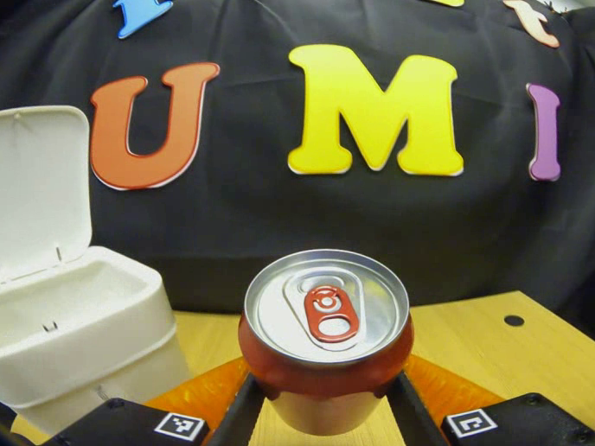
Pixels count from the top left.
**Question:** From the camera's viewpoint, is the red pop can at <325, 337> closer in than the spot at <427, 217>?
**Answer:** yes

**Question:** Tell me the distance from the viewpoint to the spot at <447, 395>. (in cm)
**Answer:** around 7.7 centimeters

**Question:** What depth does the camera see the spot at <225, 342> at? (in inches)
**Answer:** around 19.5 inches

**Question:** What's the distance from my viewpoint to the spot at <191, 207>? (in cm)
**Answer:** around 50.8 centimeters

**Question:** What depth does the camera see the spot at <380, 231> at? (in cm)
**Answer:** around 50.4 centimeters

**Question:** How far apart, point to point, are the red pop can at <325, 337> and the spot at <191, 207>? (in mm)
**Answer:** around 485 millimeters

